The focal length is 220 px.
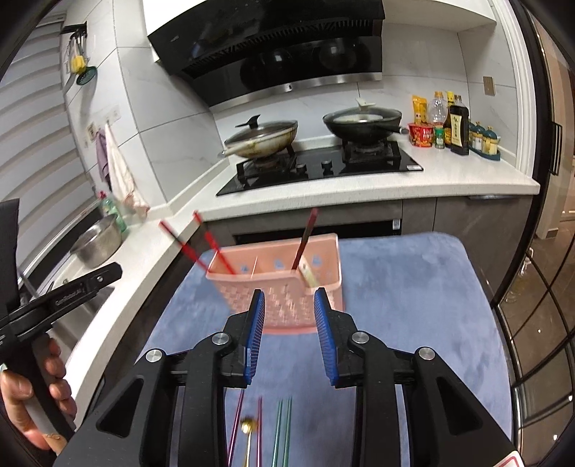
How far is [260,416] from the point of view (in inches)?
9.70

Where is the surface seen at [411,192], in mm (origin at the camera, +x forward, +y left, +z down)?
(570, -356, -142)

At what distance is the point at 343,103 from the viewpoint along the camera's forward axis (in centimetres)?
92.9

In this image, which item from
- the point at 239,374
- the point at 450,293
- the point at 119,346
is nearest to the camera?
the point at 239,374

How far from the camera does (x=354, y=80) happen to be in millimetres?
804

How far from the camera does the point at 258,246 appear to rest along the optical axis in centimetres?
33.4

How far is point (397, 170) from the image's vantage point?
2.109ft

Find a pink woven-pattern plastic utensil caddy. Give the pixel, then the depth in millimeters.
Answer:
(283, 287), 285 millimeters

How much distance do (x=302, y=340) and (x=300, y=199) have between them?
0.424 metres

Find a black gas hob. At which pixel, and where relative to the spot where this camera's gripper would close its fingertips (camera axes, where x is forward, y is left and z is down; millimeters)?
[323,168], offset (606, -118, -287)

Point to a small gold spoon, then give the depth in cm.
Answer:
(248, 429), 22.2 cm

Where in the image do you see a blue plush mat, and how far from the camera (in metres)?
(413,287), 0.362 metres

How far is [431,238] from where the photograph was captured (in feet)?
1.460

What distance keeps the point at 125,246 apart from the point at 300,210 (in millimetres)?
674

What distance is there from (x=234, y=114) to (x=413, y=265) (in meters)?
1.124

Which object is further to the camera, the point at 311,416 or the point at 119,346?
the point at 119,346

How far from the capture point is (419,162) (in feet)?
2.259

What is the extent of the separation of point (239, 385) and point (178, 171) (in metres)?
0.935

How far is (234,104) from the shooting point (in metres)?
0.966

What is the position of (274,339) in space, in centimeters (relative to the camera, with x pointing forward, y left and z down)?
(35.3, 2.6, 16.7)

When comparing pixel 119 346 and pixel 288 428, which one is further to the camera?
pixel 119 346
